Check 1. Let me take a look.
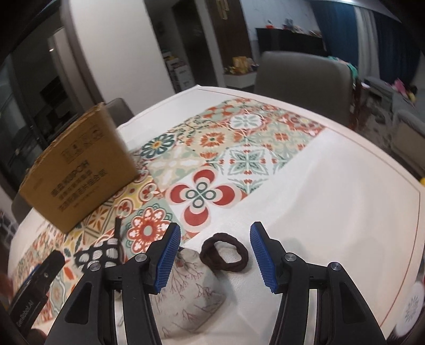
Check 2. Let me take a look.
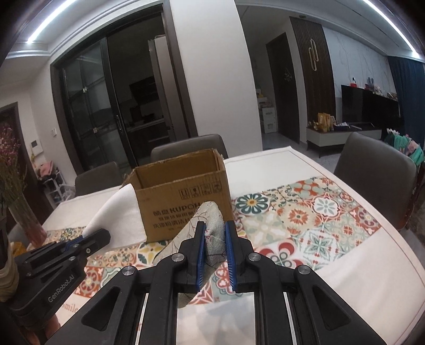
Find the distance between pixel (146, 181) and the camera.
44 cm.
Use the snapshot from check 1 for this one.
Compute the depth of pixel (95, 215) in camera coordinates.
25 cm.
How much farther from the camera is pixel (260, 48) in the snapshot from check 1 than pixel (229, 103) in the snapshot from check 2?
71 cm.
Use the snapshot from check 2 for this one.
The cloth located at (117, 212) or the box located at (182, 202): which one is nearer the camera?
The cloth.
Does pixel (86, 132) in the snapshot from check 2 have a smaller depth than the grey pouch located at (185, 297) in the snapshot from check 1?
No.
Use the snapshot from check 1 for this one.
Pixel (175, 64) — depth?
292 cm.
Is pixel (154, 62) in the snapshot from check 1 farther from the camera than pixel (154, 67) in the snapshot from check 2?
No.
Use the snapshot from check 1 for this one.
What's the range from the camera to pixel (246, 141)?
29 cm.
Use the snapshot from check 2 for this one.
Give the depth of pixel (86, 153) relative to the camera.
149 cm.
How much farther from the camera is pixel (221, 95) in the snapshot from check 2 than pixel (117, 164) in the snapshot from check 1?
104 cm.
